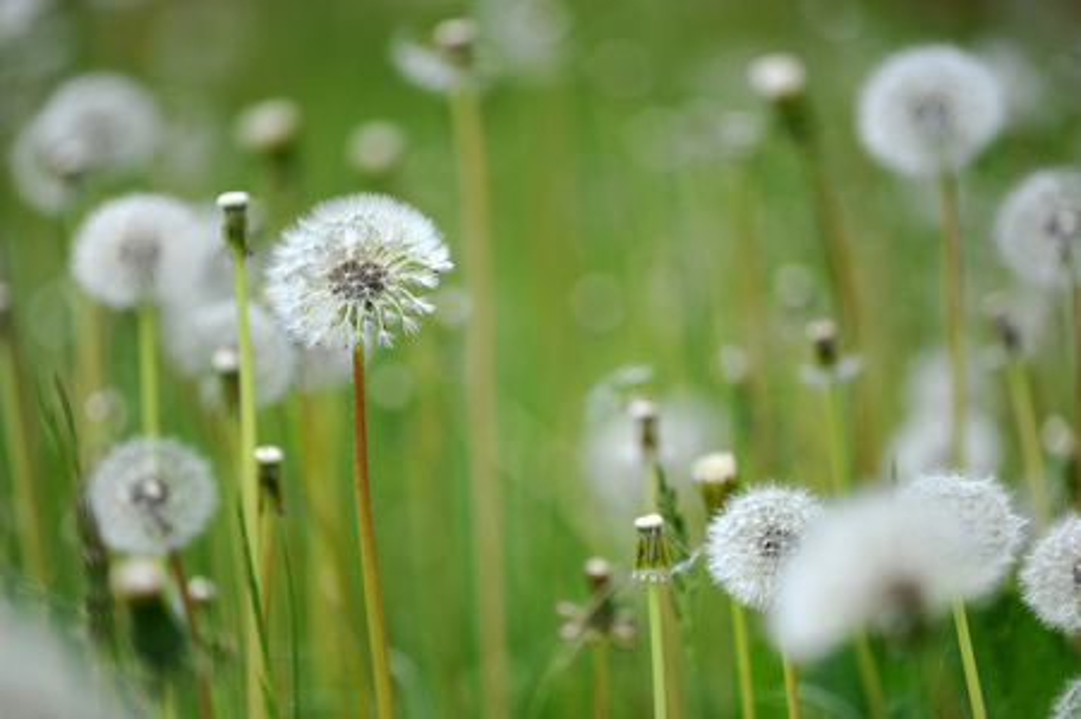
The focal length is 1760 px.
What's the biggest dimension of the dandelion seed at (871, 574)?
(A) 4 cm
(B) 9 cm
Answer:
(A)
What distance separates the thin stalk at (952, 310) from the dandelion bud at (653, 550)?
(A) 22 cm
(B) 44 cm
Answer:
(A)
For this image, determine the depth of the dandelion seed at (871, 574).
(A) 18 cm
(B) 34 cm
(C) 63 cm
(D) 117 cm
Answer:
(B)
